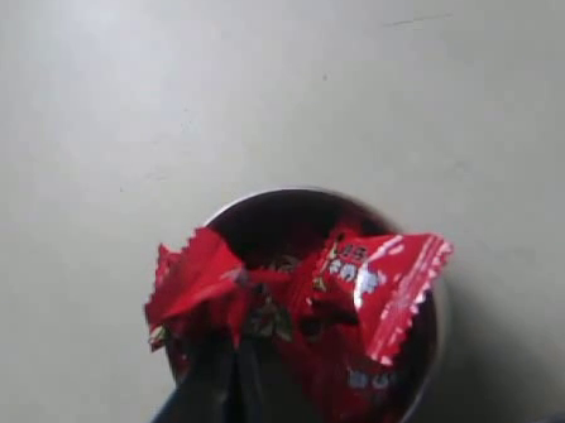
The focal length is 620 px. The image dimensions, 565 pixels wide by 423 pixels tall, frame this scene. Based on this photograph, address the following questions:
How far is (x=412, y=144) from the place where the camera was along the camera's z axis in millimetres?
227

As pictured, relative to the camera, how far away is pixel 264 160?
23.9cm

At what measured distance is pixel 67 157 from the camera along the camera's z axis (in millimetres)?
260

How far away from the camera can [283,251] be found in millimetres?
172

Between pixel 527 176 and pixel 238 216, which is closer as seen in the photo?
pixel 238 216

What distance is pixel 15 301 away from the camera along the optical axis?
0.256 m

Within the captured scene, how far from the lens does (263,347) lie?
0.361 feet

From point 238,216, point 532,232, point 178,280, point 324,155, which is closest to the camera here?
point 178,280

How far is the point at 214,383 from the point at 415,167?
14.9cm

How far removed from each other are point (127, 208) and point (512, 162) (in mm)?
145

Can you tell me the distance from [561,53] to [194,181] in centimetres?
13.8

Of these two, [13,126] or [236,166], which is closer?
[236,166]

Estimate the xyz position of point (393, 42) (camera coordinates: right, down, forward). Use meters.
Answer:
(0.041, -0.062, 0.234)

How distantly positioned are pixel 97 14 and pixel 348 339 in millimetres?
194

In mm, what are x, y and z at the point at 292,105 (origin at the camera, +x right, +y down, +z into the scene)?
(4, -41, 240)

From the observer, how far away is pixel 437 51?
0.755ft

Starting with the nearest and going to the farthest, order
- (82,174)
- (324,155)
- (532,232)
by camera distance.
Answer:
1. (532,232)
2. (324,155)
3. (82,174)

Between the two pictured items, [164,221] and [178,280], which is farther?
[164,221]

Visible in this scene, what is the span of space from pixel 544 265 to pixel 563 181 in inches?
1.13

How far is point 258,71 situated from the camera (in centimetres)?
24.5

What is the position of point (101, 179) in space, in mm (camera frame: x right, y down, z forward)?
(-75, -13, 255)

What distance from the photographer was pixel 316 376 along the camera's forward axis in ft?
0.461

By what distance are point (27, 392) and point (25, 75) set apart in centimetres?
13.7
